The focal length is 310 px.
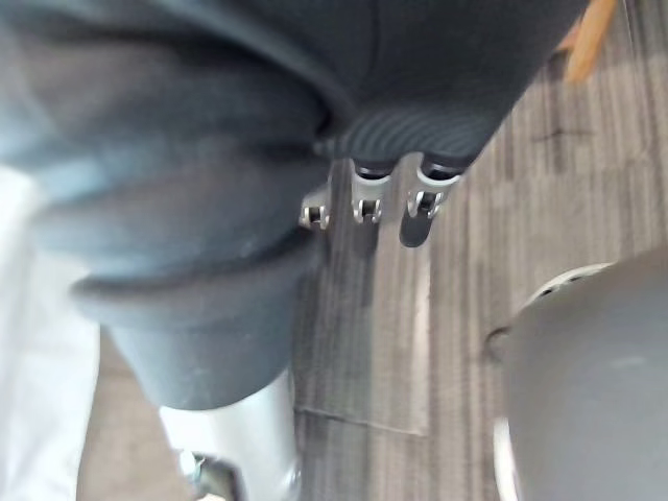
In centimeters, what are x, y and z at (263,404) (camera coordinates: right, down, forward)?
(-1.5, 3.3, 7.5)

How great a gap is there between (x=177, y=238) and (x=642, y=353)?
0.09 m

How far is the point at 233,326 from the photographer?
6.0 centimetres

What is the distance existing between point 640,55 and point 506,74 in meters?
0.80

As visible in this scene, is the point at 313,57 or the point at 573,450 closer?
the point at 313,57

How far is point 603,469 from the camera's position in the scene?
0.07 metres

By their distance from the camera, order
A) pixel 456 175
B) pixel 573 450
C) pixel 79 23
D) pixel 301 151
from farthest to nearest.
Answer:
pixel 456 175
pixel 573 450
pixel 301 151
pixel 79 23

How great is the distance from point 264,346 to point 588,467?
79mm

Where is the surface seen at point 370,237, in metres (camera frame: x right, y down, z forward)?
(0.031, -0.019, 0.220)

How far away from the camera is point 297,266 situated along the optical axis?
0.06 metres

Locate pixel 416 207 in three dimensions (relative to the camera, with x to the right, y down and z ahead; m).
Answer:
(0.041, -0.026, 0.144)

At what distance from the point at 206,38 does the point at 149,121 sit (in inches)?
0.46

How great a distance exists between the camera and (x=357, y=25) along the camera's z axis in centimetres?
4.7

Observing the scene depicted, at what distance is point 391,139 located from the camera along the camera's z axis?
0.08 meters

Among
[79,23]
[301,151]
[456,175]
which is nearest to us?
[79,23]

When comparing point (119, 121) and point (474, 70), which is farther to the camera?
point (474, 70)

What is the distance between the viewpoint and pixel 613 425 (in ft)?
0.22

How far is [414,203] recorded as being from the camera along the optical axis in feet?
0.47

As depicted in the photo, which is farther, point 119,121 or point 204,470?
point 204,470

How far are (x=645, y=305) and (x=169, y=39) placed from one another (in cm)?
9.7

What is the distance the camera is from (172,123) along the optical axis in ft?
0.12

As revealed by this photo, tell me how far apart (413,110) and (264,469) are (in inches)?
3.71

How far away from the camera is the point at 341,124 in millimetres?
64
